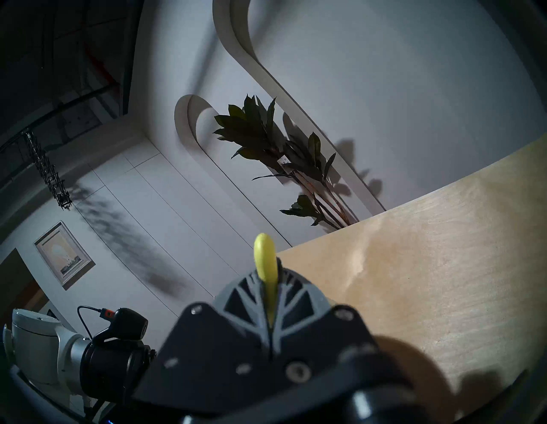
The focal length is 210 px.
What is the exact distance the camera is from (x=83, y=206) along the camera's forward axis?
193.5 cm

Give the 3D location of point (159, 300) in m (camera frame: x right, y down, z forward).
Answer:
(-1.155, 0.932, 2.036)

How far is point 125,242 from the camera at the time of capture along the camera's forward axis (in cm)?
205.8

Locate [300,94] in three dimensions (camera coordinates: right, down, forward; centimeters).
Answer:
(22.0, -85.8, 146.7)

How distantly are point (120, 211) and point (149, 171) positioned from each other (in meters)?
0.607

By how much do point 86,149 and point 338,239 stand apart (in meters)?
2.945

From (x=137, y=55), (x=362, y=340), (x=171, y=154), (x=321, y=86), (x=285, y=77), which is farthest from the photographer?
(x=171, y=154)

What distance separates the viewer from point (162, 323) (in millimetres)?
1974

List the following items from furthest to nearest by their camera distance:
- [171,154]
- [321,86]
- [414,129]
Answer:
[171,154], [321,86], [414,129]

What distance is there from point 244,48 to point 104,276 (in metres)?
2.432

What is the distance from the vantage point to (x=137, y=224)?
2178 millimetres

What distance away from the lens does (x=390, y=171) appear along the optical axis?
4.681ft

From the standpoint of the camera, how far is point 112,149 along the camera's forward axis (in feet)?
7.505

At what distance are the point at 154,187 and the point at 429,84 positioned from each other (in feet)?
8.970

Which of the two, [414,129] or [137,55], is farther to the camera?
[137,55]

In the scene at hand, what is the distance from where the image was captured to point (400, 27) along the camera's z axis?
882mm

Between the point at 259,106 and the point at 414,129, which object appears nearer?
the point at 414,129

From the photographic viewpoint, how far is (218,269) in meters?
2.450

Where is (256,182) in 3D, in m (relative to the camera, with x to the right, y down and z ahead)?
(-0.156, -0.310, 2.269)

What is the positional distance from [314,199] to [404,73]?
0.985 metres

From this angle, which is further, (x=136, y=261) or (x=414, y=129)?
(x=136, y=261)

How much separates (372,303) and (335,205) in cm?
140.6

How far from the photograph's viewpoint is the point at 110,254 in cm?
194.6
